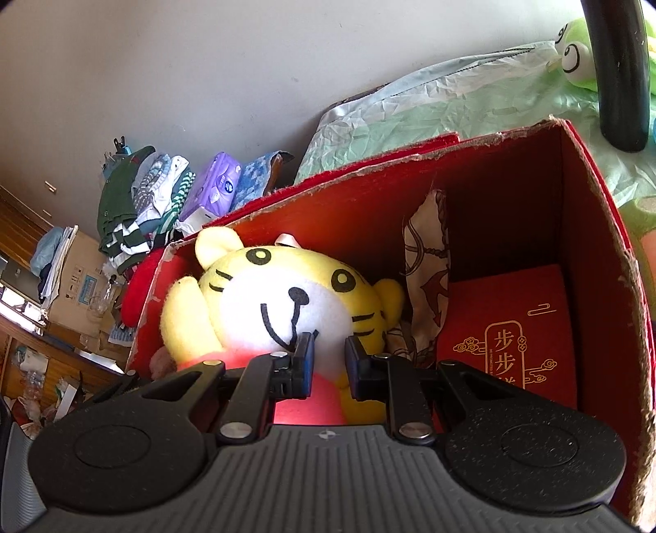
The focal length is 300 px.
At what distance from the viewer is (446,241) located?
5.69 inches

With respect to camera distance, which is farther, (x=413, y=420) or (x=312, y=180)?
(x=312, y=180)

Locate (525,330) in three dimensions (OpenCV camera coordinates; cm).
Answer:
(10.4, 3.4, 13.5)

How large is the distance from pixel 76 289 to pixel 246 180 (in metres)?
0.834

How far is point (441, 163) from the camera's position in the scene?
0.123 m

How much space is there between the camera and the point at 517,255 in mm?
151

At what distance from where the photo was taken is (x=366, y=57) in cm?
40.6

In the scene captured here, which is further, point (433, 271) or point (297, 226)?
point (297, 226)

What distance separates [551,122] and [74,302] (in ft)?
4.082

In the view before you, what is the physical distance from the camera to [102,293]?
829mm

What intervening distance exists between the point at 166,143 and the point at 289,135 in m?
0.354

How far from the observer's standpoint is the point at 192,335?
0.436ft

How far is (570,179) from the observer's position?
0.309 ft

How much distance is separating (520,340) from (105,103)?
93.4 centimetres

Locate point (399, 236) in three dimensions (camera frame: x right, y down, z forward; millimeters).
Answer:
(40, -17, 170)

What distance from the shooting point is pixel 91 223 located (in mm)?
1278

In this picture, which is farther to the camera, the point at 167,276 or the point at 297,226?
the point at 167,276

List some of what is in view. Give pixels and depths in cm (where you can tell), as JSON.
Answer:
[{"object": "patterned cloth", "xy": [427, 267], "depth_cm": 15.9}, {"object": "box", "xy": [595, 213]}]
